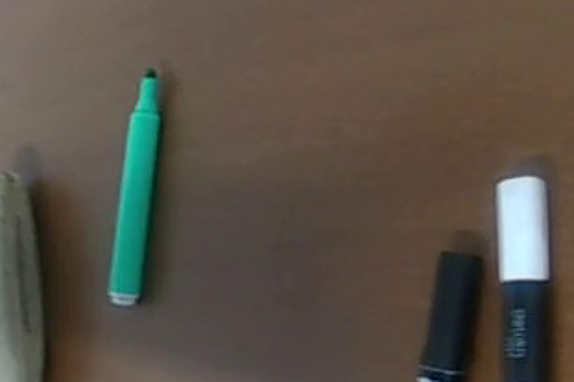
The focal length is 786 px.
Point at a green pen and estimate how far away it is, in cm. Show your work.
Location: (135, 187)
Edge pixels: (124, 304), (151, 69)
Size in pixels = √((151 − 124)² + (304 − 69)²) = 237 px
Real size ≈ 12.2 cm
Depth = focal length × real size ÷ size in pixels = 786 × 12.2 ÷ 237 = 40.5 cm
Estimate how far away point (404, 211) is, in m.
0.27
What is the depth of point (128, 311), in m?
0.41
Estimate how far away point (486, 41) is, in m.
0.25
